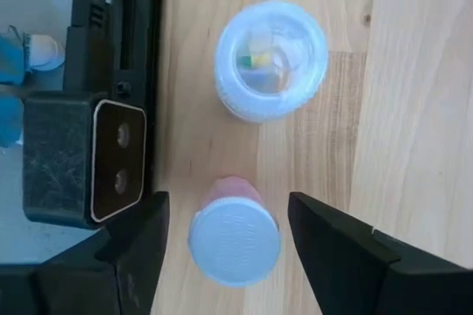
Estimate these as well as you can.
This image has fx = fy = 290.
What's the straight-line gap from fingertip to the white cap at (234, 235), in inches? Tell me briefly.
Right now, the white cap at (234, 235) is 1.2 inches from the gripper tips.
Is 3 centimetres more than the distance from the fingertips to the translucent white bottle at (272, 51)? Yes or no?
no
